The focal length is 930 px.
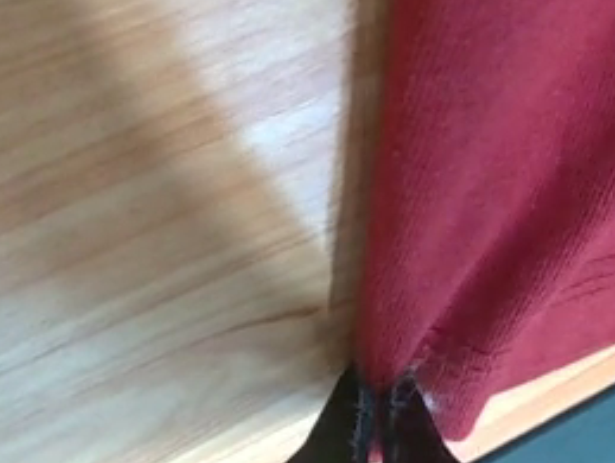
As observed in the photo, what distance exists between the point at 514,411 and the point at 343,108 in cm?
10.8

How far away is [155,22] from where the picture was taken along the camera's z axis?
0.083m

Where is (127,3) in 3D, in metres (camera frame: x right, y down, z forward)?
(-0.015, -0.019, 0.080)

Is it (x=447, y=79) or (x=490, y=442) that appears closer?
(x=447, y=79)

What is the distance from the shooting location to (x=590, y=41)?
106mm

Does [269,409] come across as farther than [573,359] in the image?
No

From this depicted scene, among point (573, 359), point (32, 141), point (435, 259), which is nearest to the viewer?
point (32, 141)

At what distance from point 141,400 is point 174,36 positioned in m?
0.057

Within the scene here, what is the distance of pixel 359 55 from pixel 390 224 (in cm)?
2.6

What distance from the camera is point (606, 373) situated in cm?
19.7

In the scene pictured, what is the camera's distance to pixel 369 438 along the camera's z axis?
115mm

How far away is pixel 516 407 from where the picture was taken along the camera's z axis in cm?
18.6

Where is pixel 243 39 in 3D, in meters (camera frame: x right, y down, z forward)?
(-0.006, -0.018, 0.088)

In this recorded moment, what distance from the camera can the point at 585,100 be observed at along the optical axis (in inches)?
4.46

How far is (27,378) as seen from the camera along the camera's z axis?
0.363 ft

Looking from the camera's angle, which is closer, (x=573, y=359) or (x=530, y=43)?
(x=530, y=43)

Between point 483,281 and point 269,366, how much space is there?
0.033 m

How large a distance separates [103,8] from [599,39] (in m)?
0.058

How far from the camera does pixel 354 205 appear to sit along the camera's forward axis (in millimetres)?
114

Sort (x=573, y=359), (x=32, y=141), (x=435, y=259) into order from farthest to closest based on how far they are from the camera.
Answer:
1. (x=573, y=359)
2. (x=435, y=259)
3. (x=32, y=141)

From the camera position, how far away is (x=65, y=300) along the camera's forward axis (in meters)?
0.104

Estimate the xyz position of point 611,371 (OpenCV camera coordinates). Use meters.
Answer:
(0.066, 0.031, 0.196)

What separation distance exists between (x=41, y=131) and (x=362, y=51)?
3.3cm
